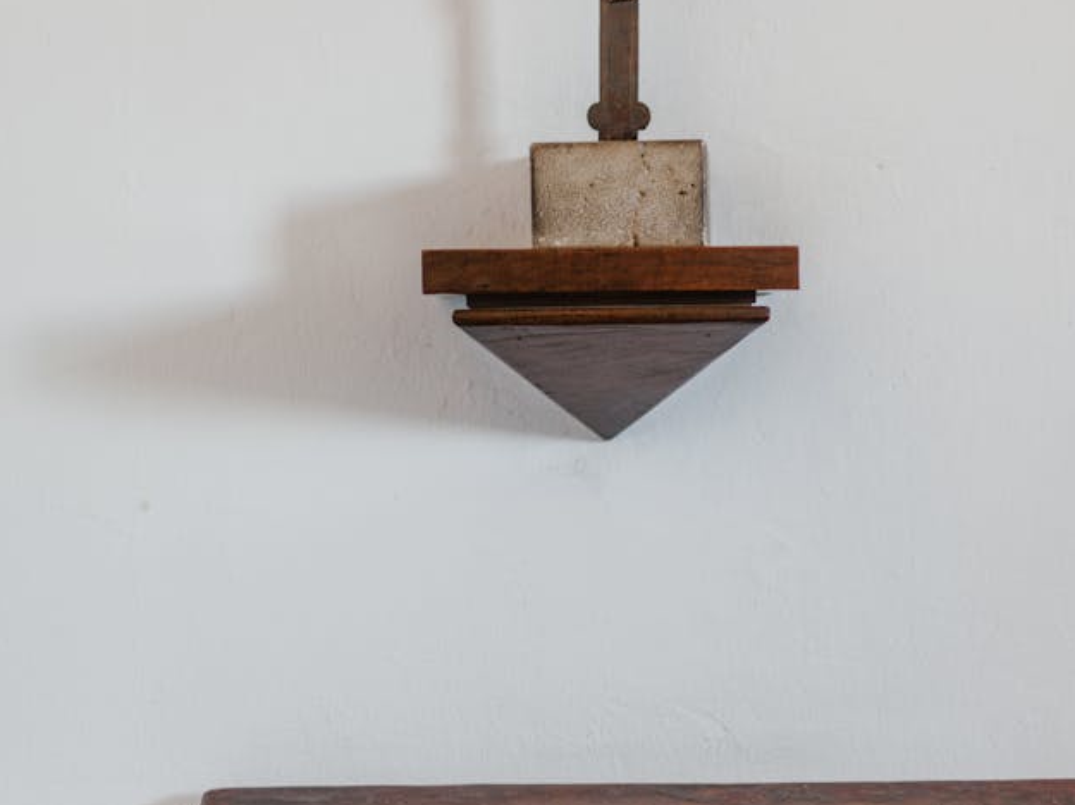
### Any idea how far the triangular wooden bracket at <609, 317> is from the stone base block at <620, 195> (feet)?
Around 0.3 feet

### I'd like the distance from the camera to the triangular wooden bracket at <609, 317>. (Unit: feet)
Around 5.4 feet

### What's the distance from my viewpoint to the stone base block at <620, 195> (feet)?
Around 5.6 feet

